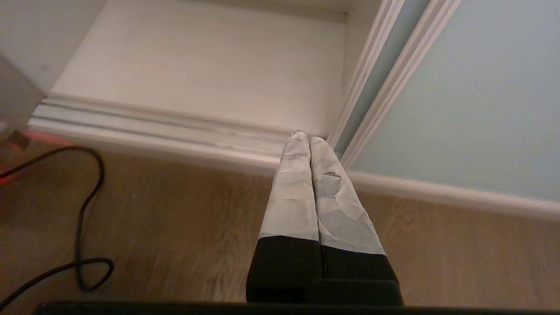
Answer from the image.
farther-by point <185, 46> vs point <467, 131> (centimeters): 33.8
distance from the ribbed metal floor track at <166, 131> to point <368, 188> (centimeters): 54.6
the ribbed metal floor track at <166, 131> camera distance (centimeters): 71.8
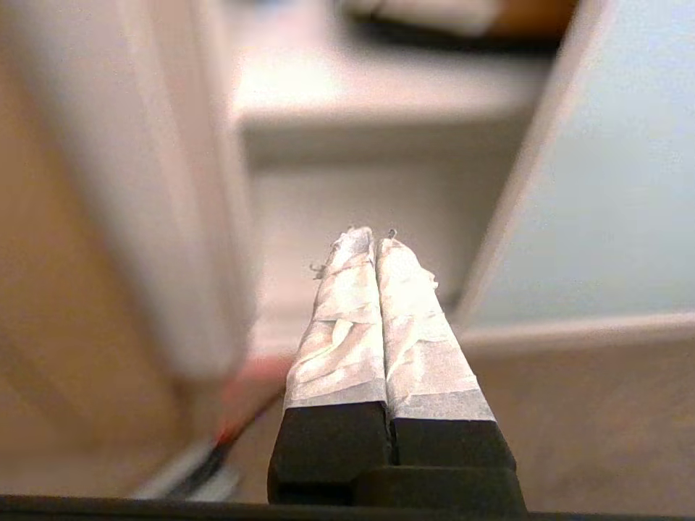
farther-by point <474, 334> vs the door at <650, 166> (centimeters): 28.6
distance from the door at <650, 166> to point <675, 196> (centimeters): 9.3
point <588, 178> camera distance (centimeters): 67.4
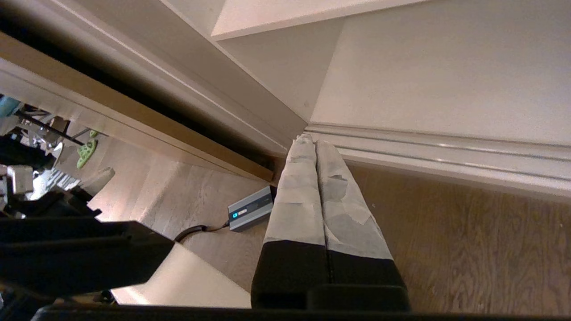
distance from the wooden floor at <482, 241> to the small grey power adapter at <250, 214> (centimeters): 70.4
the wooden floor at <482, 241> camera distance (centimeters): 68.0
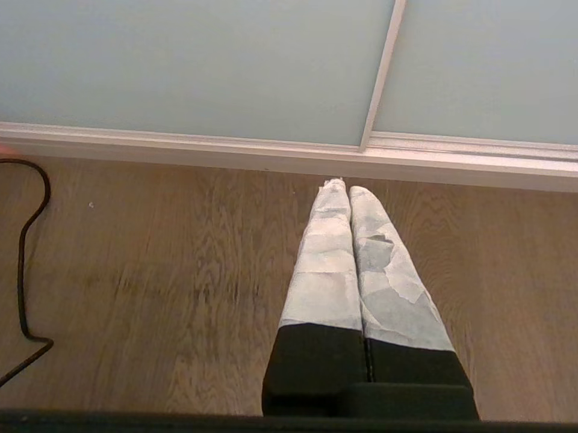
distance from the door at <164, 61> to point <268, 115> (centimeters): 19.3
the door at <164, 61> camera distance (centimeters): 61.6
